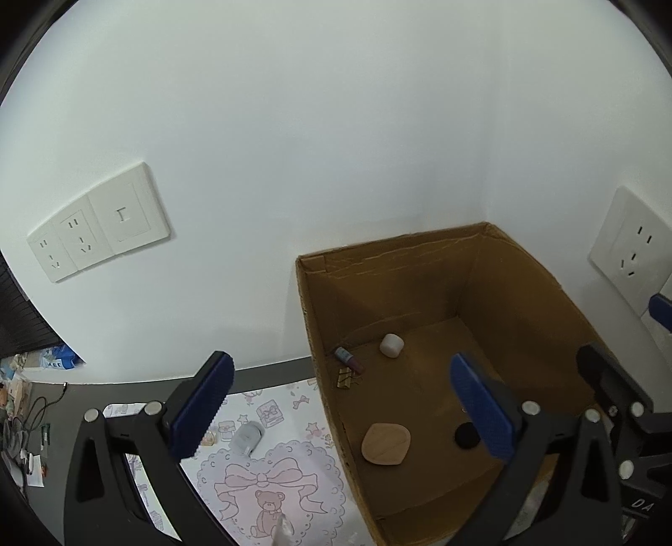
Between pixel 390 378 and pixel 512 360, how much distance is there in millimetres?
196

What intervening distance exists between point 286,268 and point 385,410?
0.24 meters

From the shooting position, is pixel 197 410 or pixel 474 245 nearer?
pixel 197 410

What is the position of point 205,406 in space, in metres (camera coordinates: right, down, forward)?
(-0.050, 0.048, 0.077)

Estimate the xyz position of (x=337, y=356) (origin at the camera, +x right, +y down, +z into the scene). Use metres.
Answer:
(-0.008, 0.126, 0.397)

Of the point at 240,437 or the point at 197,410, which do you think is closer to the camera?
the point at 197,410

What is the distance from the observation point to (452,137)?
22.9 centimetres

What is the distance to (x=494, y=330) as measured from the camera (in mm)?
349

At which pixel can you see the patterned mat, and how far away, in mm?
(294, 473), 282 mm

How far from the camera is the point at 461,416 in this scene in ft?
1.02

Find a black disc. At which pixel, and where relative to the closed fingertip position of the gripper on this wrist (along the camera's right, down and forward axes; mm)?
(467,434), offset (176, 187, 152)

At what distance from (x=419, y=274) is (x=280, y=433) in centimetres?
31.1

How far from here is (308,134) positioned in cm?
20.2

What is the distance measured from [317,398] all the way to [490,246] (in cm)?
34.3

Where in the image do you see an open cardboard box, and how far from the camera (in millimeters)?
(525, 302), 274 millimeters

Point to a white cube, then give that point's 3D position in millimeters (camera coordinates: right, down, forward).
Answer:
(391, 345), at (76, 106, 387)

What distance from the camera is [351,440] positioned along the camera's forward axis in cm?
30.9

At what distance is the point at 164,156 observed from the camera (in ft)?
0.57

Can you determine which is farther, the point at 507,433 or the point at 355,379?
the point at 355,379

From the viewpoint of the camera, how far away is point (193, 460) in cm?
28.2

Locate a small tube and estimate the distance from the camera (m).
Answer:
[350, 360], 0.388 m

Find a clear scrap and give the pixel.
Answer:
(282, 531)

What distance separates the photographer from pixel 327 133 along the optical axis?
0.21 metres
